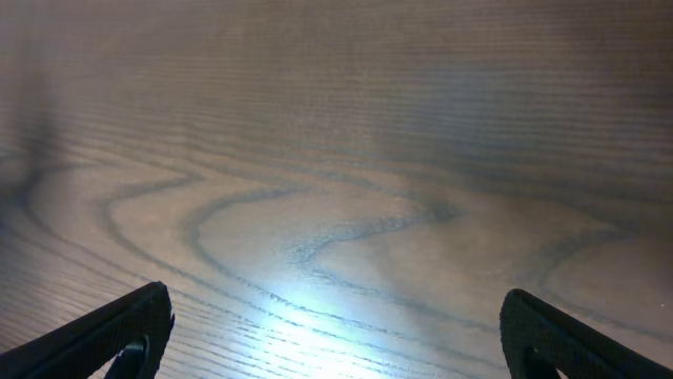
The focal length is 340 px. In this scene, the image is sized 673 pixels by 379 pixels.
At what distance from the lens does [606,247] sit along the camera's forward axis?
7.13 inches

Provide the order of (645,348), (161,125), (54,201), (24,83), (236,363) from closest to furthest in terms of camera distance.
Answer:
(645,348) < (236,363) < (161,125) < (54,201) < (24,83)

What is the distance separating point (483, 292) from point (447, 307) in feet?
0.073

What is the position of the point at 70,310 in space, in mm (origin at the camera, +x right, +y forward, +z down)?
(-222, 285, 103)

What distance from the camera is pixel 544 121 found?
0.653ft

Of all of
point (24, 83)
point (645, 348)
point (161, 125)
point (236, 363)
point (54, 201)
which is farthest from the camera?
point (24, 83)

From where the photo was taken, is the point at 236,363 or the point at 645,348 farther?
the point at 236,363

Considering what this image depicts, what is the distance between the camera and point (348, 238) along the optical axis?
224 millimetres

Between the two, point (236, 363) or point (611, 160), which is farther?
point (236, 363)

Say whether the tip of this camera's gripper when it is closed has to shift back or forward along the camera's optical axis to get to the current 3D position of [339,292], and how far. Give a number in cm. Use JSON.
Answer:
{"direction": "forward", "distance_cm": 12.5}

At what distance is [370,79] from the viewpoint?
9.26 inches

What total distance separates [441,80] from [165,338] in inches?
8.07

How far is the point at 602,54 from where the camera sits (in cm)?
19.5

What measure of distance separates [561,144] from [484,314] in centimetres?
10.7

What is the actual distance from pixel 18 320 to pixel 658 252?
0.473m

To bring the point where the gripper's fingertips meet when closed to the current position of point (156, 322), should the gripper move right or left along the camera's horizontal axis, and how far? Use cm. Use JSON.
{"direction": "left", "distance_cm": 4.6}

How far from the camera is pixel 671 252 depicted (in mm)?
173

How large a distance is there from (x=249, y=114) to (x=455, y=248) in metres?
0.175

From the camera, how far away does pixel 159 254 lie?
0.266 meters

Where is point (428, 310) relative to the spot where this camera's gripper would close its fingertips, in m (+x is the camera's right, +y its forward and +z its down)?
(0.057, 0.108, 0.038)

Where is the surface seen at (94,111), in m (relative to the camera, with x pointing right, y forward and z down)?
(-0.220, 0.311, -0.071)

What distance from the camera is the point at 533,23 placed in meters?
0.209

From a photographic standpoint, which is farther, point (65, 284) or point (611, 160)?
point (65, 284)

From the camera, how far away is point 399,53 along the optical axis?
23.2 cm

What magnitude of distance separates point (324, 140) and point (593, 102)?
16.2 centimetres

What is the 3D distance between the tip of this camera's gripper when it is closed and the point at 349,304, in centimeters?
12.9

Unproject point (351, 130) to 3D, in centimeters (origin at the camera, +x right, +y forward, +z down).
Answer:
(1.2, 23.4, -4.0)
